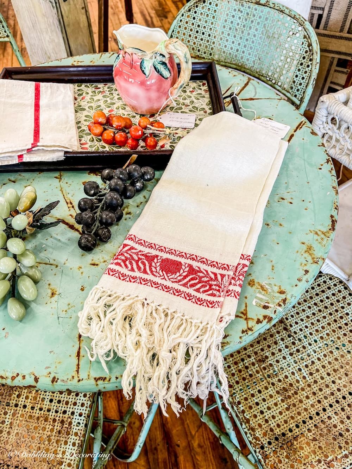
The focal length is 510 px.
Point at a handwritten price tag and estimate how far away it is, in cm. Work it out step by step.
Pixel: (178, 120)
Edges: (159, 118), (195, 121)
Size in the image = sqrt((195 - 159)^2 + (121 - 118)^2) = 36 px
True size: about 6.8 cm
Depth = focal length * true size / size in the image = 510 * 6.8 / 36 = 96.3 cm
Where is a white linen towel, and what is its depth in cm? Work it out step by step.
Pixel: (186, 264)
Edges: (134, 407), (243, 119)
Size in the image = sqrt((243 - 134)^2 + (407 - 119)^2) = 308 px
True size: about 43.9 cm
Depth = focal length * true size / size in the image = 510 * 43.9 / 308 = 72.7 cm
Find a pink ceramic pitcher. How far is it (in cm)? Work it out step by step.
Pixel: (149, 67)
Edges: (143, 26), (155, 112)
Size in the image = sqrt((155 - 143)^2 + (112 - 26)^2) = 87 px
True size: about 15.7 cm
Depth = focal length * true size / size in the image = 510 * 15.7 / 87 = 92.0 cm
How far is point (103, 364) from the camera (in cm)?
66.3
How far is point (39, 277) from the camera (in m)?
0.733
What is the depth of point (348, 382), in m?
0.855
